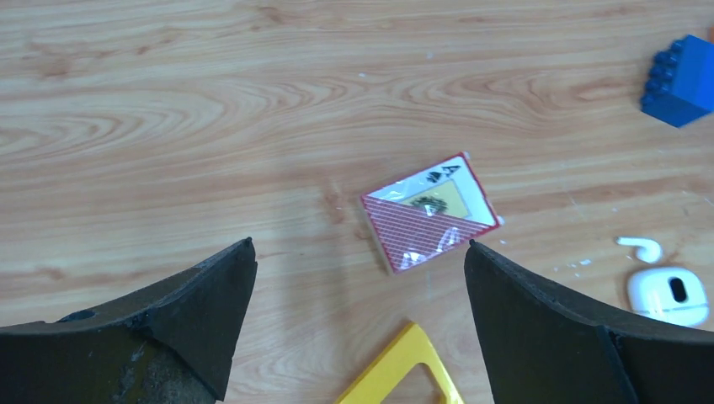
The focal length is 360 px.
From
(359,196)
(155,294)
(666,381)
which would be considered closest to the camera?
(666,381)

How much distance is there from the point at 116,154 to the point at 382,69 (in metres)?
0.229

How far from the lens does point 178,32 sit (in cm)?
31.3

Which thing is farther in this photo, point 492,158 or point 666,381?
point 492,158

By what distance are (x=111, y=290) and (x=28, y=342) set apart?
0.264 meters

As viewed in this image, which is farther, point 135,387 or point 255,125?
point 255,125

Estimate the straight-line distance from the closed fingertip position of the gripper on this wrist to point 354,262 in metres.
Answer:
0.135

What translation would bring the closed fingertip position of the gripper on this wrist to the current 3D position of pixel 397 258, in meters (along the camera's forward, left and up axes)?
(0.114, -0.026, -0.021)

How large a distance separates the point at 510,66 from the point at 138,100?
32.3 centimetres

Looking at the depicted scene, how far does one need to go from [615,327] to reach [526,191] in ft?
0.823

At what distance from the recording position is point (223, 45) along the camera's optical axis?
31.3cm

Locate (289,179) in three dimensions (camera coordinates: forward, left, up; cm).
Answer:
(29.2, 6.0, 2.1)

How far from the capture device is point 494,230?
27.4cm

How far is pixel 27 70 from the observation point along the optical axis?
11.67 inches

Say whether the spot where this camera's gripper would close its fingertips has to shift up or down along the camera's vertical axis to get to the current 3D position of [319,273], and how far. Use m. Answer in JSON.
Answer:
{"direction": "down", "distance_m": 0.035}

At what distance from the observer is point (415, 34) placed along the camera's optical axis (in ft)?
1.077

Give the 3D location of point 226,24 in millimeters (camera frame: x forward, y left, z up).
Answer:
(317, 121, 159)

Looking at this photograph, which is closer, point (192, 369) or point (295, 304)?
point (192, 369)

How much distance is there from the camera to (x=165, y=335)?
80 mm

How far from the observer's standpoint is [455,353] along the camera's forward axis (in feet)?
0.892

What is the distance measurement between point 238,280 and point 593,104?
340 millimetres

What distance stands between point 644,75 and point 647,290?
20.2cm

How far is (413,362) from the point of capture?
0.254 metres

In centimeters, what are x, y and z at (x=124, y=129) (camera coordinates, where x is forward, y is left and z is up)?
(29.1, 19.3, 6.2)

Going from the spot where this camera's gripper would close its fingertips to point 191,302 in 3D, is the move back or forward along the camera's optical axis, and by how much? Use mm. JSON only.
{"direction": "back", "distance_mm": 56}

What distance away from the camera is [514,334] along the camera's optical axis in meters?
0.102

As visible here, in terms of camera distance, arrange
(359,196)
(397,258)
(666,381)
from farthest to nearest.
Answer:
1. (359,196)
2. (397,258)
3. (666,381)
